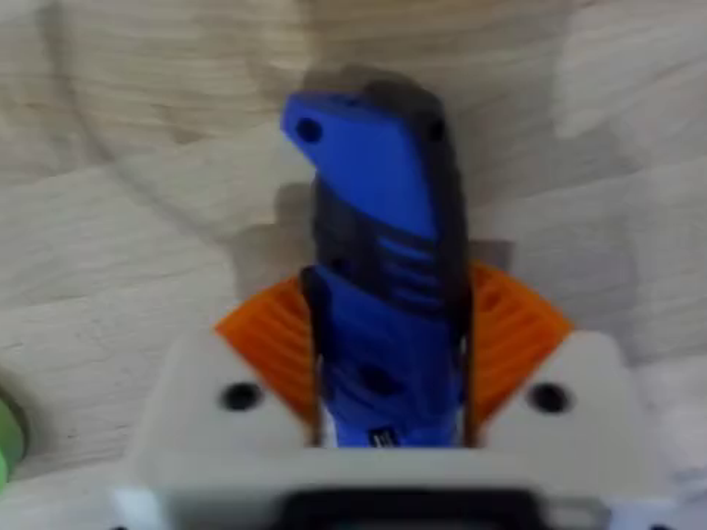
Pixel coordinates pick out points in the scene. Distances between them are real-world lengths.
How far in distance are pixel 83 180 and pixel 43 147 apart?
0.048ft

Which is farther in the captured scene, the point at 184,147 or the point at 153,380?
the point at 153,380

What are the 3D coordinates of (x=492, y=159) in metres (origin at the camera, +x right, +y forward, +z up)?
(0.046, 0.176, 0.035)

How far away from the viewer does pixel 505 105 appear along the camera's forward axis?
16.6 cm

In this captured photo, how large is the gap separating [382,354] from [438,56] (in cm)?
9.9

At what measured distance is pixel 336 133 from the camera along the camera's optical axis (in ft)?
0.545

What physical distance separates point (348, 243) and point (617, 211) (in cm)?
9.6

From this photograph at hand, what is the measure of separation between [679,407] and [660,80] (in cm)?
15.3

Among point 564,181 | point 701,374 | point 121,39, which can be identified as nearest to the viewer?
point 121,39

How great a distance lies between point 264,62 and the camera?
0.161 m

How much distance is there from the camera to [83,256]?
0.198m

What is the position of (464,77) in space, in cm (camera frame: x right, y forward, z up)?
(3.4, 16.2, 5.7)

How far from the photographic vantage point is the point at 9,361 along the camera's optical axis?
8.88 inches

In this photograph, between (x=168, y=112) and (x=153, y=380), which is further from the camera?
(x=153, y=380)

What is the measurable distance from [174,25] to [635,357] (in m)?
0.211

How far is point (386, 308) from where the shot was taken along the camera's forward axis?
0.603ft

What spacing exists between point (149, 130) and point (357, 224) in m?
0.072

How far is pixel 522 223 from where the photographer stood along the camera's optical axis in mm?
188

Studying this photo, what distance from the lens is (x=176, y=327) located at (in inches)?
8.47

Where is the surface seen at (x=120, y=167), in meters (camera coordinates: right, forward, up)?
(-0.076, 0.180, 0.032)

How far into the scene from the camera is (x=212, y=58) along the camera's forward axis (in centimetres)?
16.1

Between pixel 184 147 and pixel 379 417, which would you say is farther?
pixel 379 417

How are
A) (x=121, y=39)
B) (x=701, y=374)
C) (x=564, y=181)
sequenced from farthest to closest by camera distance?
(x=701, y=374) > (x=564, y=181) > (x=121, y=39)
